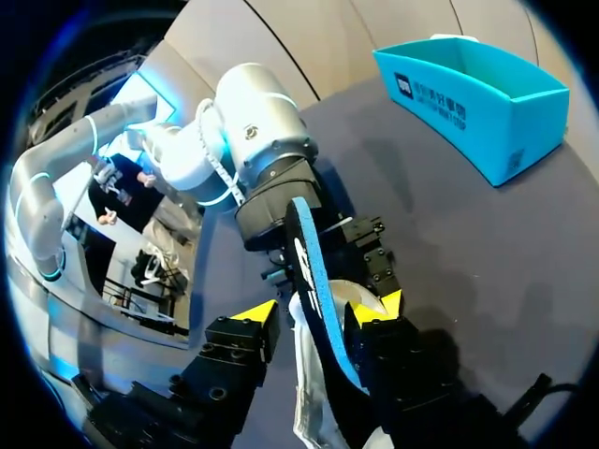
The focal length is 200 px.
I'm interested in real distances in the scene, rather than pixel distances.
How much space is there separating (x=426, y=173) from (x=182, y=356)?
0.905 metres

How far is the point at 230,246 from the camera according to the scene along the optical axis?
40.6 centimetres

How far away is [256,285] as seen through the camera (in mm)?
315

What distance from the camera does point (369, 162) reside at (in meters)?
0.328

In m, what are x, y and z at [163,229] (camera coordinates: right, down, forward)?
(-1.149, -0.002, 1.201)

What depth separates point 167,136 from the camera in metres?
0.296

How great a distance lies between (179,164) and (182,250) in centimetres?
138.3

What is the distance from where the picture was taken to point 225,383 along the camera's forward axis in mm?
49

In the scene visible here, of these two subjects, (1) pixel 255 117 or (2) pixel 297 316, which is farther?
(1) pixel 255 117

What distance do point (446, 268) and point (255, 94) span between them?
30.3 centimetres

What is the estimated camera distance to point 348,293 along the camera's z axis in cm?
14.3

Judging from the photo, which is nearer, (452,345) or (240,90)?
(452,345)

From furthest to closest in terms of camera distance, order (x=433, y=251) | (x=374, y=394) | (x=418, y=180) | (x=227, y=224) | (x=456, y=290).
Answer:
(x=227, y=224)
(x=418, y=180)
(x=433, y=251)
(x=456, y=290)
(x=374, y=394)

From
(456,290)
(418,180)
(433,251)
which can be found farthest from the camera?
(418,180)

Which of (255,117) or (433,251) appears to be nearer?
(255,117)

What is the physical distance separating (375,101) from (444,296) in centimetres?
48.9

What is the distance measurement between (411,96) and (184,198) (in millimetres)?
2488

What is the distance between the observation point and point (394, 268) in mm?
222

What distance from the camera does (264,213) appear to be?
4.86 inches

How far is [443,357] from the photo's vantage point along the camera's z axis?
0.463 feet

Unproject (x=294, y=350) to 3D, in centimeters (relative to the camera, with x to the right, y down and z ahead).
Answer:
(-2.5, 16.3, 23.0)

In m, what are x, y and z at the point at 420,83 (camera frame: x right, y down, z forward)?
(0.186, -0.253, 0.232)

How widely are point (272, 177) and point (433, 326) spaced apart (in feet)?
0.747
